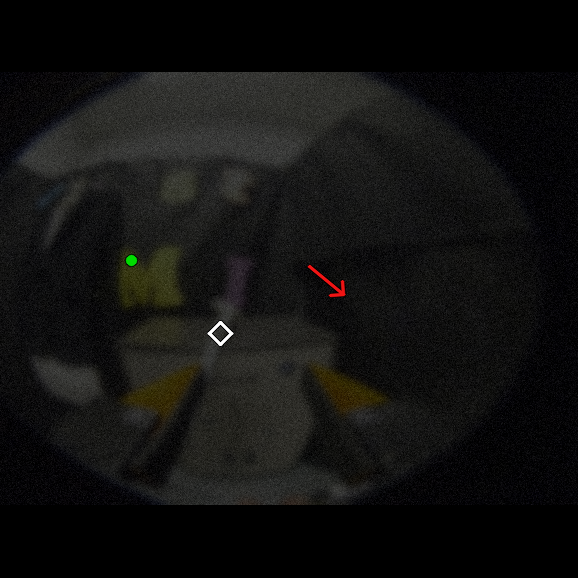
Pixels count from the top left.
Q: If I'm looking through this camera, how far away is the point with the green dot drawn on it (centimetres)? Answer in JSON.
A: {"estimate_cm": 66}
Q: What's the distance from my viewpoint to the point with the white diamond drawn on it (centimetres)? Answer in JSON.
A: {"estimate_cm": 40}
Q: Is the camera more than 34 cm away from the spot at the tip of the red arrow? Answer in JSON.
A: {"estimate": true}
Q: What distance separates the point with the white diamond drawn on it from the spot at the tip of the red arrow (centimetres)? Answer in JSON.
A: {"estimate_cm": 50}
